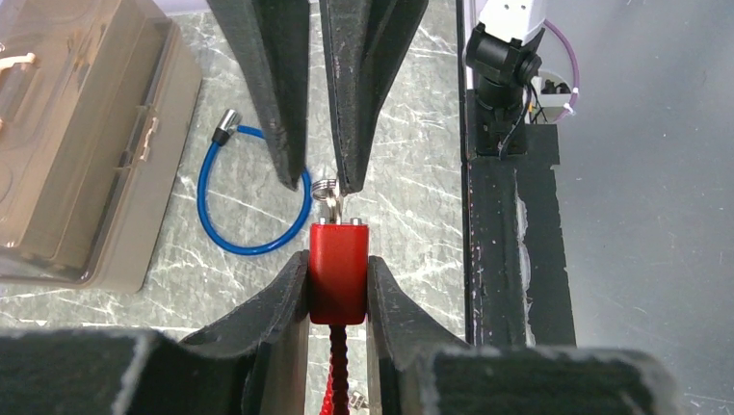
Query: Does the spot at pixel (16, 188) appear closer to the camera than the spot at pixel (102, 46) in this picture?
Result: yes
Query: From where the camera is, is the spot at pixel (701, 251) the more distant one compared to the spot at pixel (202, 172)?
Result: no
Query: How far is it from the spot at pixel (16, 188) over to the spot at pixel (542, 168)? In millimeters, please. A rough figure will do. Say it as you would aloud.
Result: six hundred forty-three millimetres
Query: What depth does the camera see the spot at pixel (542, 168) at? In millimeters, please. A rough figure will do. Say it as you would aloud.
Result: five hundred seventy-nine millimetres
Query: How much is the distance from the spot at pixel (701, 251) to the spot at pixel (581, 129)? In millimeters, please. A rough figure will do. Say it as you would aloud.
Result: two hundred fourteen millimetres
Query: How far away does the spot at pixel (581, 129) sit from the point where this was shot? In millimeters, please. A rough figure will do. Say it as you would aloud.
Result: five hundred ninety-five millimetres
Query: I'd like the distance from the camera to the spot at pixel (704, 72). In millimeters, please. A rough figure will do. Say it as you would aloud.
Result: six hundred four millimetres
